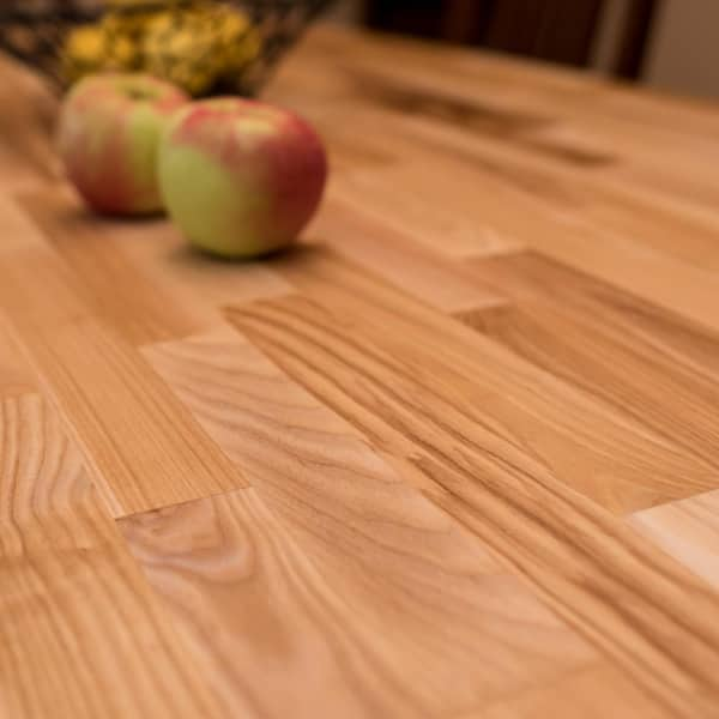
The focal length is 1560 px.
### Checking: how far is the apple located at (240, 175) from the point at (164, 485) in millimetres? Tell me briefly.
It's about 206 mm.

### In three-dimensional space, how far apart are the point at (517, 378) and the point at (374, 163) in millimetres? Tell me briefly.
Close to 301 mm.

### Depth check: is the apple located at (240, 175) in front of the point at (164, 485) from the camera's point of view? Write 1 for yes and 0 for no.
0

